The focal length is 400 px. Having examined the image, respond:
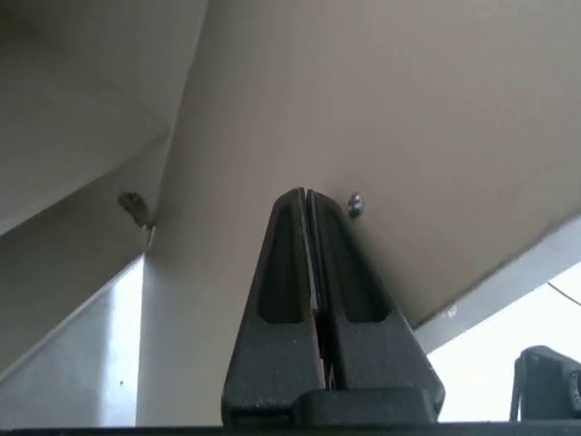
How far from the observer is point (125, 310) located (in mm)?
719

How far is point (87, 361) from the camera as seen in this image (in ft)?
2.108

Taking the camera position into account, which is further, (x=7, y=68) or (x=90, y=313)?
(x=90, y=313)

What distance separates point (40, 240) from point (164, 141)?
0.291 meters

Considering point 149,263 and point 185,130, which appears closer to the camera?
point 185,130

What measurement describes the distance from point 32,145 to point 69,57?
0.532 feet

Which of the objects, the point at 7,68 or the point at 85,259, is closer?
the point at 7,68

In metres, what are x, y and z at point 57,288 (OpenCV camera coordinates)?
(-0.357, 0.108, 0.583)

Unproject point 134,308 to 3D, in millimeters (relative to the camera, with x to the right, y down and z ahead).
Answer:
(-294, 170, 728)

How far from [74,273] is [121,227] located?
0.102 meters

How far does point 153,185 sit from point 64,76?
175 mm

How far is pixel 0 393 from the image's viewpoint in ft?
1.825

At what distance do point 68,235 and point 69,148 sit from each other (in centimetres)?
28.4

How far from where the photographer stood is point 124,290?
0.728 meters

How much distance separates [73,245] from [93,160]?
0.925 feet

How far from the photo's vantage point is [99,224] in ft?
2.195

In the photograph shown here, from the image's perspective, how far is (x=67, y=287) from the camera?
591 mm

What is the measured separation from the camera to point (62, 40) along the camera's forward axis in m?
0.477

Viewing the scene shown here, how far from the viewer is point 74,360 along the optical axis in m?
0.634

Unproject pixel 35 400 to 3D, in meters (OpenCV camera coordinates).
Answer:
(-0.389, 0.278, 0.576)

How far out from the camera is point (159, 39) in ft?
1.413
